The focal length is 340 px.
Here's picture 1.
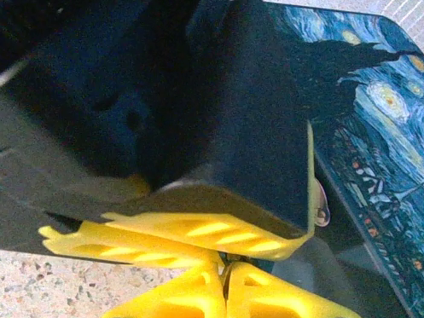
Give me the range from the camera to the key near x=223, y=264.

0.087 metres

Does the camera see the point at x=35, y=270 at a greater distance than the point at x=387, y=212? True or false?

true

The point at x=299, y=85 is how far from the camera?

0.128 metres

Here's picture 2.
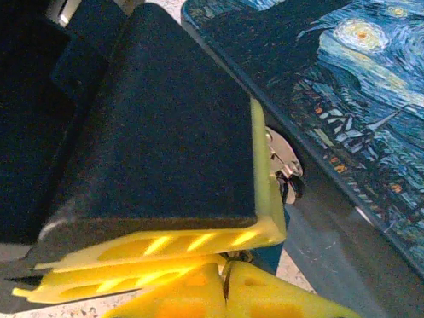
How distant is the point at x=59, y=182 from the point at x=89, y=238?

0.009 metres

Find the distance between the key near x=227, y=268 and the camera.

0.087 metres

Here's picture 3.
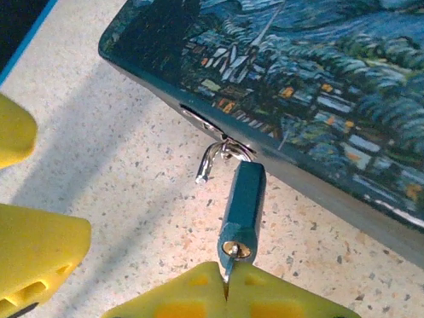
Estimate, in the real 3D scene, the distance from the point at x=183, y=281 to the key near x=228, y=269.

0.013 metres

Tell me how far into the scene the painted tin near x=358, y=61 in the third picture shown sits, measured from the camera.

0.075 metres

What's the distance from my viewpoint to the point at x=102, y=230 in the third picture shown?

0.220 metres

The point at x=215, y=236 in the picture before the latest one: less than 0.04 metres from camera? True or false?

false

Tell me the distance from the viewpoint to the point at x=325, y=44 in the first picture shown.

0.152 metres

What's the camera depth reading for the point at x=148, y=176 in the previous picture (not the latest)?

0.050 metres

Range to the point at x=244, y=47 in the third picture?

0.100 metres

